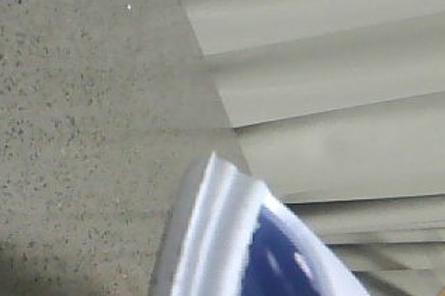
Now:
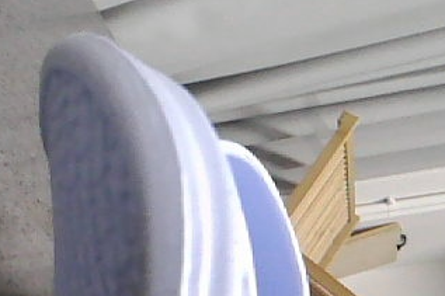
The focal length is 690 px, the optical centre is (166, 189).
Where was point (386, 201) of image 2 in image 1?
out of view
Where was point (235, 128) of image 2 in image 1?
[348, 251]
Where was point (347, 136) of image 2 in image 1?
out of view
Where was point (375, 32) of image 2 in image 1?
out of view
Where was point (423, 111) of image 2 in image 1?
out of view
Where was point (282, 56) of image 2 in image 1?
[408, 189]
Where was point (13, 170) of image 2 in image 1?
[144, 270]
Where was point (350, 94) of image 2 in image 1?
out of view
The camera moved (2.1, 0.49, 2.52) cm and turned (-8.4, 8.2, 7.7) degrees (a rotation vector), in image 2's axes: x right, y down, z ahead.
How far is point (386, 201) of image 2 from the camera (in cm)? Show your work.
Same point in image 1: out of view, so can't triangulate
Estimated depth ≈ 148.8 cm
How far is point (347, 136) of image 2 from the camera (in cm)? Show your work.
Same point in image 1: out of view, so can't triangulate
Estimated depth ≈ 97.2 cm
